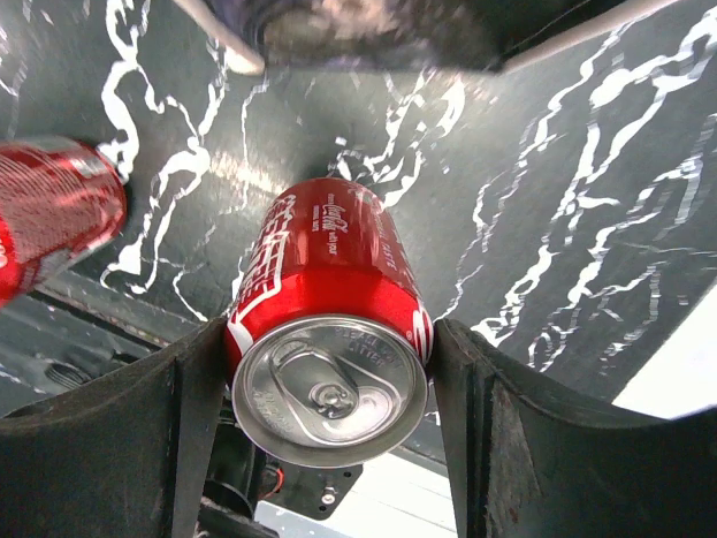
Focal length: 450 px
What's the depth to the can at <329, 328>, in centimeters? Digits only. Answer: 11.6
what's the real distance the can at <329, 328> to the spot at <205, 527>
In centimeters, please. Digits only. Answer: 16.1
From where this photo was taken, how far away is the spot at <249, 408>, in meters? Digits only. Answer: 0.123
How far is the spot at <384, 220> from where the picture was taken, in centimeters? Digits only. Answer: 18.0
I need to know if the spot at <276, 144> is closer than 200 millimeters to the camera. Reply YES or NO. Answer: NO
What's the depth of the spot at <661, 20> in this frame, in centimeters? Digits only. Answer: 24.1
